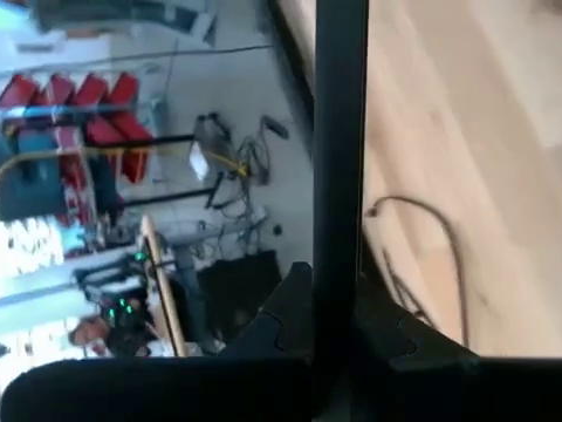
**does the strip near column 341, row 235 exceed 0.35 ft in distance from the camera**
No.

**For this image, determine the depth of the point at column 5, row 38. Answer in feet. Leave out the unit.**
9.8

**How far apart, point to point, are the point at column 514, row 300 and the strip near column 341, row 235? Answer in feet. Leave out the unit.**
0.7

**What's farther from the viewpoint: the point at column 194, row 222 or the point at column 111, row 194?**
point at column 194, row 222

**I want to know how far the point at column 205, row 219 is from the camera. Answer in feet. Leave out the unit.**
10.1

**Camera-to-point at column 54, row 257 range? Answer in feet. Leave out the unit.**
9.5

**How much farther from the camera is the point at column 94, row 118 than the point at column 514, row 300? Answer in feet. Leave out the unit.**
9.4

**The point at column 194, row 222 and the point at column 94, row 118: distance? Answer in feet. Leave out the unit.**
3.9

